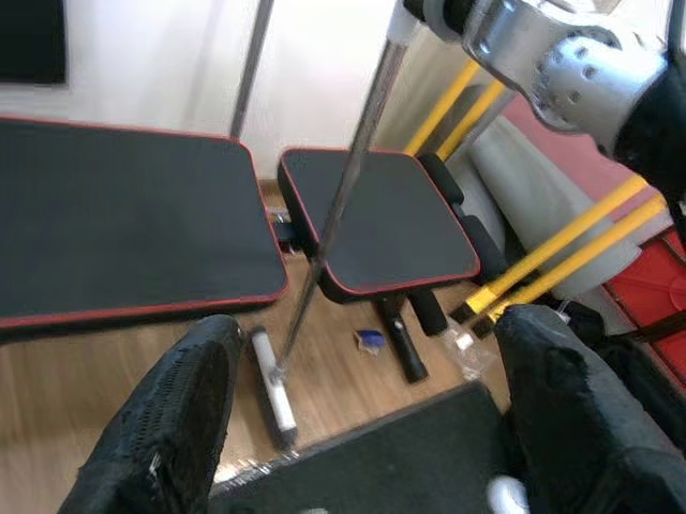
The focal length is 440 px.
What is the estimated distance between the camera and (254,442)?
87.5 cm

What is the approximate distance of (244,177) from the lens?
0.67 metres

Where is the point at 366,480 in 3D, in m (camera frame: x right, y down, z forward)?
(0.041, 0.484, 0.934)

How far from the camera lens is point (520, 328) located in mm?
93

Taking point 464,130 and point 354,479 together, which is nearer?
point 354,479

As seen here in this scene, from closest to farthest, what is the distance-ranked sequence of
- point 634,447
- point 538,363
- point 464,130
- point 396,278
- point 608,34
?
point 634,447 → point 538,363 → point 608,34 → point 396,278 → point 464,130

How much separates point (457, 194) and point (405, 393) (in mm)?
525

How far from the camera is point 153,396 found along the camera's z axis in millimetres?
70

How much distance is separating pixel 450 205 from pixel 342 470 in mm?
603

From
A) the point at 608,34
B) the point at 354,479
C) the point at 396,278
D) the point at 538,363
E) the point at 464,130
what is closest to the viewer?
the point at 538,363

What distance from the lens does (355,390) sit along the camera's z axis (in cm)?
103.1

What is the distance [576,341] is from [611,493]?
0.03m

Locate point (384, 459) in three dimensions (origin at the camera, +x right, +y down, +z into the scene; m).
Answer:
(0.084, 0.460, 0.978)

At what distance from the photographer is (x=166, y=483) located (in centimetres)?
6.2

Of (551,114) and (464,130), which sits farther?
(464,130)

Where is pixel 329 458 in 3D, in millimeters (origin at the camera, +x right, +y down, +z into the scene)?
(-37, 431, 921)

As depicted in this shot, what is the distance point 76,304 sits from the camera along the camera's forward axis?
44.6 centimetres

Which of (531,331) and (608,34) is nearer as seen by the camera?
(531,331)

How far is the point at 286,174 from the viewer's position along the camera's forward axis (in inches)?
27.80

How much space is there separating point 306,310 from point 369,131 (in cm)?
33.6

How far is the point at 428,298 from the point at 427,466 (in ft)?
1.36

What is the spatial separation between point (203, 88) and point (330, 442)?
2.637 ft

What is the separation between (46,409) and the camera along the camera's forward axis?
2.502 feet
